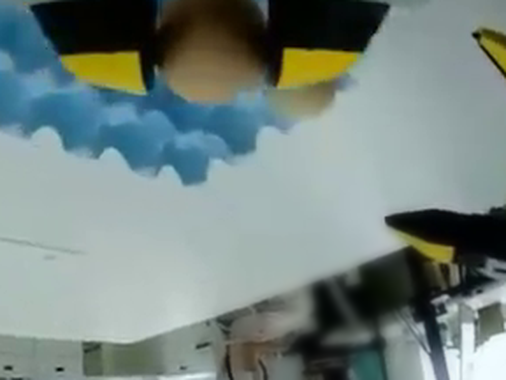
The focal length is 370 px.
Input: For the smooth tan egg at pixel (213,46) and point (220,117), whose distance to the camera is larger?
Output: point (220,117)
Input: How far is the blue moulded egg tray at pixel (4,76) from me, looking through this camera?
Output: 16.1 centimeters
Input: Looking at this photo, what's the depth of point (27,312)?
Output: 59.3 centimeters
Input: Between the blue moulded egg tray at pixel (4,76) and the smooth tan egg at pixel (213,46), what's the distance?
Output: 13.5 centimeters
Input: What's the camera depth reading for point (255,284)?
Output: 64.8 centimeters
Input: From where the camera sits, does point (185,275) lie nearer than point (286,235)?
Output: no
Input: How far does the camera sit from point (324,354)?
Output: 224.2 centimeters
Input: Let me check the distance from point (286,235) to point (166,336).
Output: 282.4 centimeters
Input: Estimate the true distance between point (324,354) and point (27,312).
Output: 207.5 centimeters
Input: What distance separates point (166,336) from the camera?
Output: 291.2 centimeters
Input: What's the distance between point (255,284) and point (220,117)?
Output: 47.1 centimeters
